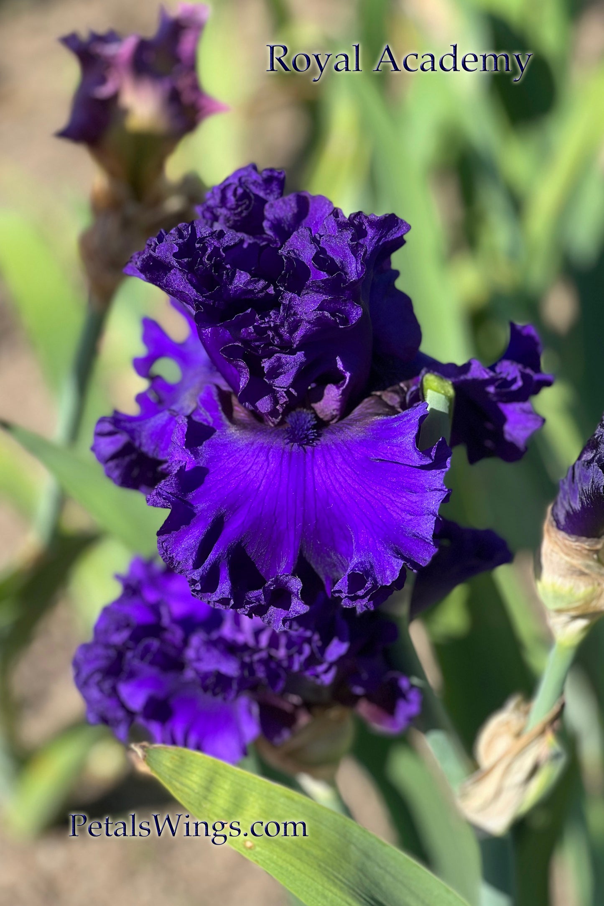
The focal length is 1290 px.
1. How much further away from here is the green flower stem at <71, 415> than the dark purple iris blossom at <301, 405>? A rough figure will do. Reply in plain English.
By about 0.20 metres.
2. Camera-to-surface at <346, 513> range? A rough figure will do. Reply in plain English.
It's roughly 0.34 metres from the lens.
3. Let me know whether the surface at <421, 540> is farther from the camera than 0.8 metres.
No.
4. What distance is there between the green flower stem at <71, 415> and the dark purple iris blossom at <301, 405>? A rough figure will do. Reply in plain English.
It comes to 0.22 metres.
